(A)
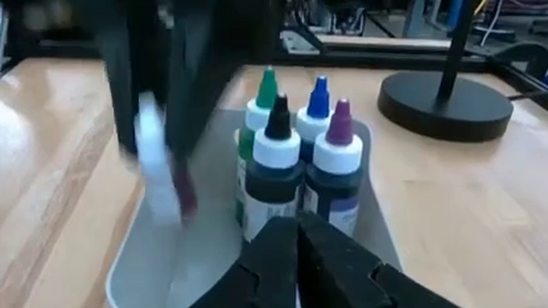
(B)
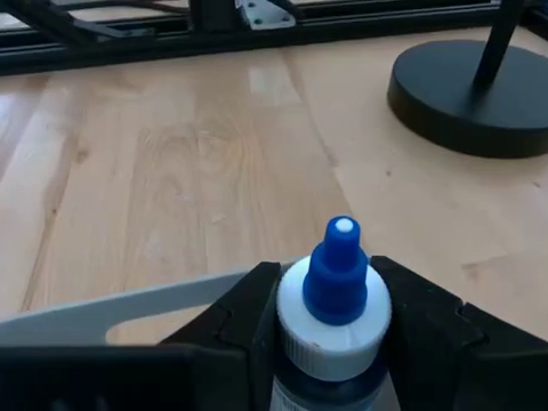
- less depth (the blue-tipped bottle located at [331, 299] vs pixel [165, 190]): the blue-tipped bottle located at [331, 299]
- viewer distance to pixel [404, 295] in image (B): 0.079 m
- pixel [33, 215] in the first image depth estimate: 0.320 m
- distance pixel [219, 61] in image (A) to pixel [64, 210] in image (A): 0.225 m
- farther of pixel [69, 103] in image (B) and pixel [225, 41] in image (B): pixel [225, 41] in image (B)
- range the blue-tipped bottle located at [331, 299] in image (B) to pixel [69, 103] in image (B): 0.318 m
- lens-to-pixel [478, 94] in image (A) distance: 0.536 m
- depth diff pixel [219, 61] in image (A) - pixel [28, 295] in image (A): -0.081 m
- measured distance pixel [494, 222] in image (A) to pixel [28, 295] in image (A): 0.349 m
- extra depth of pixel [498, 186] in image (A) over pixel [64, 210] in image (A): 0.076 m
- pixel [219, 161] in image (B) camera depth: 0.260 m
